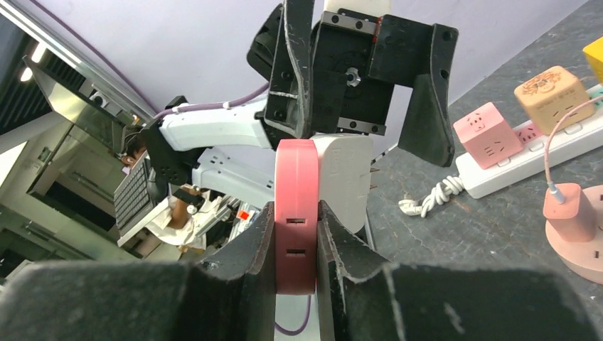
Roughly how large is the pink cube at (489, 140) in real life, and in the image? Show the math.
True size ≈ 8.1 cm
Edge pixels: (472, 112), (502, 161)
Size in the image = √((502 - 472)² + (161 - 112)²) = 57 px
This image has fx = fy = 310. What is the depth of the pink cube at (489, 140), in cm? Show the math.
Depth = focal length · true size / size in the image = 310 · 8.1 / 57 = 44.1 cm
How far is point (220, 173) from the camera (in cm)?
50.7
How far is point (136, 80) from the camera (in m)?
0.77
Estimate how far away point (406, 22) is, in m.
0.24
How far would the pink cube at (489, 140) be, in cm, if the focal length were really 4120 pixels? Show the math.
Depth = focal length · true size / size in the image = 4120 · 8.1 / 57 = 585.5 cm
